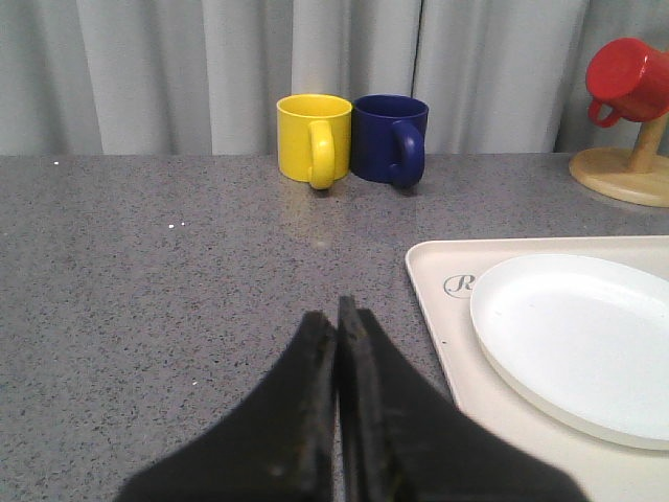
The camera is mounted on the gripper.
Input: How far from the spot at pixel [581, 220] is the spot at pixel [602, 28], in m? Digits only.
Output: 0.267
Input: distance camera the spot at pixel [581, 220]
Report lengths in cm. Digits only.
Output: 53.9
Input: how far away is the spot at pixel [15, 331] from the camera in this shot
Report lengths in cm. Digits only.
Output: 37.4
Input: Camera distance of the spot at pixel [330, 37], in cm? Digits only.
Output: 60.5
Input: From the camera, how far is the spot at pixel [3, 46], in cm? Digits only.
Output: 59.6
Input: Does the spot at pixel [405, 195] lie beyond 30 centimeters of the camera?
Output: Yes.
